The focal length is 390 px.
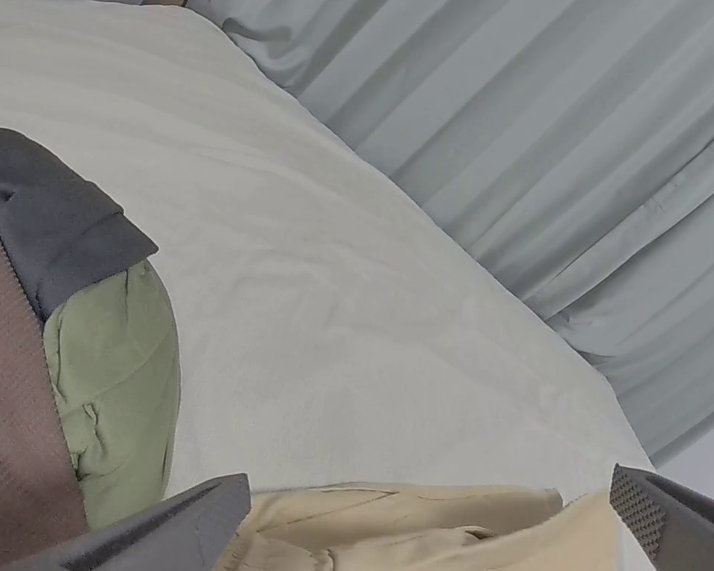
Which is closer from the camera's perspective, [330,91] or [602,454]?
[602,454]

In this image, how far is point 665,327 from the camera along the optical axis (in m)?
1.211

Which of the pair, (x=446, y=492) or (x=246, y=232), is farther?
(x=246, y=232)

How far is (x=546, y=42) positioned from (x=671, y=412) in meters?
1.746

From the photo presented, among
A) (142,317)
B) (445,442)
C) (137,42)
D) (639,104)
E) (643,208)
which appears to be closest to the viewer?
(142,317)

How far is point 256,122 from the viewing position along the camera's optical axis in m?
0.645

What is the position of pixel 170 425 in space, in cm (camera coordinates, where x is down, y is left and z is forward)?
(7.7, 10.6, 20.4)

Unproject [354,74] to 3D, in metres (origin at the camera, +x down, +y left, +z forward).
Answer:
(-0.563, 0.022, 0.967)

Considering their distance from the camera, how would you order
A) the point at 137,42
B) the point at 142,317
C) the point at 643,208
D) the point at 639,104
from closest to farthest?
the point at 142,317 < the point at 137,42 < the point at 639,104 < the point at 643,208

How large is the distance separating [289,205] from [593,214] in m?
1.036

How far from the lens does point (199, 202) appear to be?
15.11 inches

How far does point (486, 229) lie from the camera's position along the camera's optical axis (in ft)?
3.743

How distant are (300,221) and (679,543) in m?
0.499

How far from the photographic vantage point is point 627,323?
123.4 centimetres

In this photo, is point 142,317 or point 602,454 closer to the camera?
point 142,317

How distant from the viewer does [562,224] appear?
112.2 centimetres

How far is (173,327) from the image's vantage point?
0.240 metres

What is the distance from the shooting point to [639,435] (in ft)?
5.052

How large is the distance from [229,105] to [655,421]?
2.104 metres

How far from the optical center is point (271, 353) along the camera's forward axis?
1.038ft

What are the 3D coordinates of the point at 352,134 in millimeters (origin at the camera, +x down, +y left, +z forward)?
(-418, 20, 1039)

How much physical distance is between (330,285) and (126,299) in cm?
26.5

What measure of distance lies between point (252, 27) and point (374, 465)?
40.46 inches
